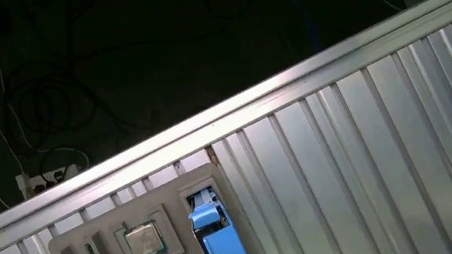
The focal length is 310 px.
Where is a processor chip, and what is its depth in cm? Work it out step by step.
Pixel: (144, 241)
Edges: (131, 248), (158, 234)
Size in the image = √((158 - 131)² + (248 - 234)²) = 30 px
Actual size ≈ 3.3 cm
Depth = focal length · actual size / size in the image = 310 · 3.3 / 30 = 34.1 cm
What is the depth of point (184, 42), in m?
1.17
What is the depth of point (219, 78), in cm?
117.9
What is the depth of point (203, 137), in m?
0.35
